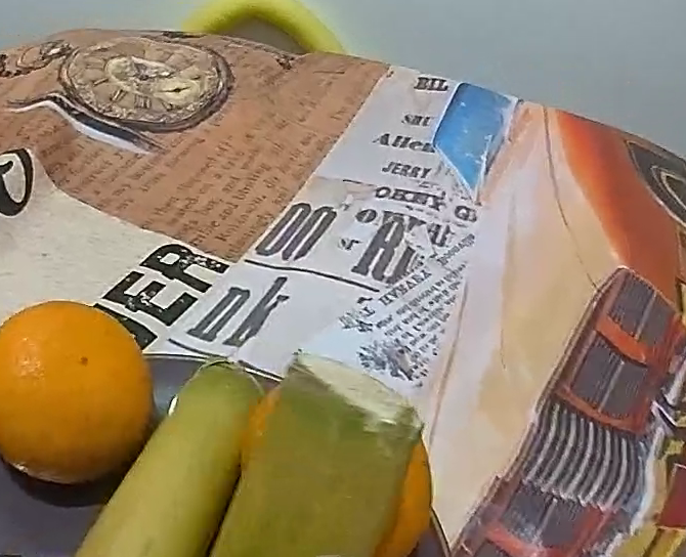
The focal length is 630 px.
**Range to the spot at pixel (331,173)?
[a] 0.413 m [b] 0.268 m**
[a] 0.413 m

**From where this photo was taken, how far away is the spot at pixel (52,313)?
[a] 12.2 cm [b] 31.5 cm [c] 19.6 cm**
[c] 19.6 cm

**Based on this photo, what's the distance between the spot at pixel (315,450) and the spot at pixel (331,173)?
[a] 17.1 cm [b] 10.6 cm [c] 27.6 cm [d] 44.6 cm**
[c] 27.6 cm

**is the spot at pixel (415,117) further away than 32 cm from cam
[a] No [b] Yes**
[b] Yes

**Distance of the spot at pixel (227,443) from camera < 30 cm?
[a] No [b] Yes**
[b] Yes

